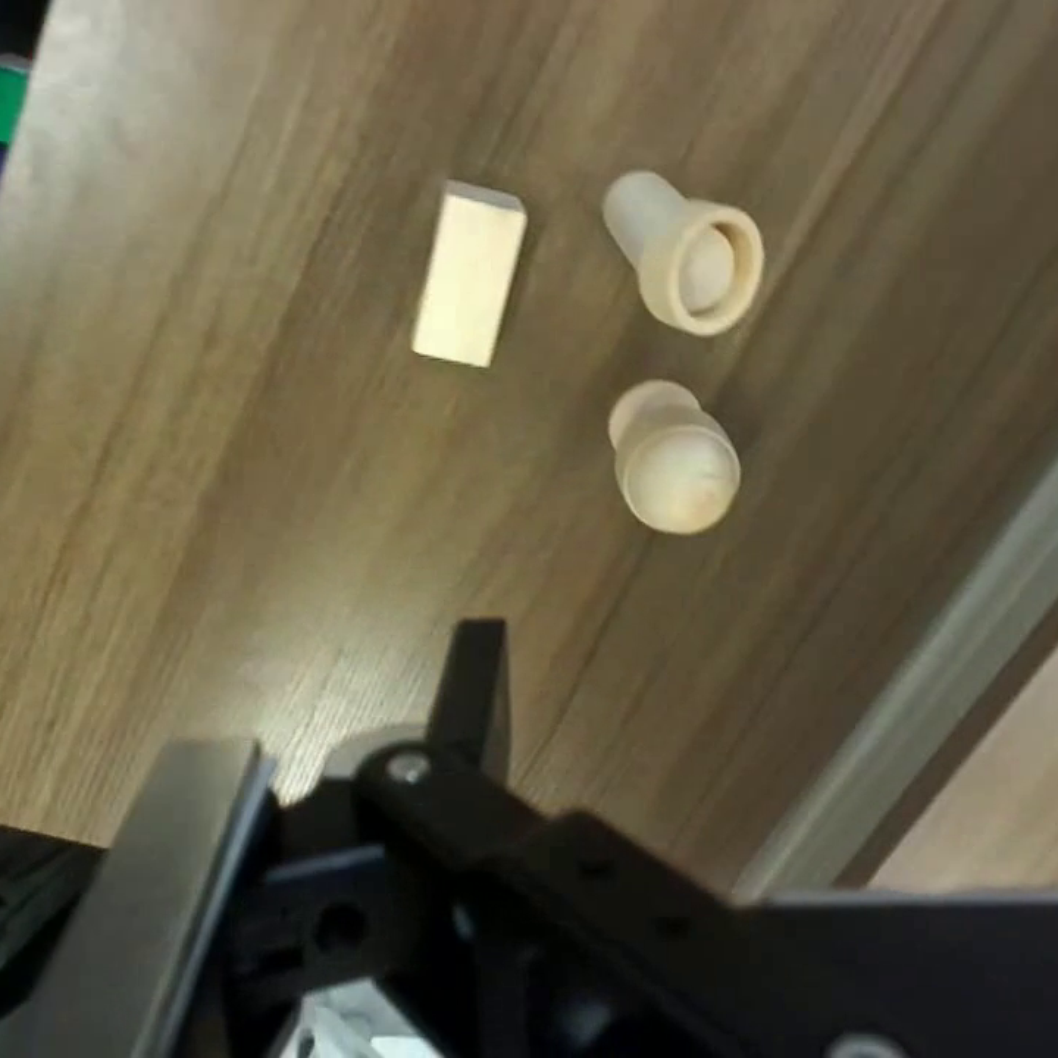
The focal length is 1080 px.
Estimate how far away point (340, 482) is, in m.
0.461
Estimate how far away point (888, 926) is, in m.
0.090
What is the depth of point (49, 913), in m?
1.093
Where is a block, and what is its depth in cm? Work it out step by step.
Location: (479, 215)
Endpoints: (450, 360), (488, 190)
Size in the image = √((488 - 450)² + (360 - 190)²) = 174 px
Real size ≈ 6.4 cm
Depth = focal length × real size / size in the image = 1080 × 6.4 / 174 = 39.7 cm
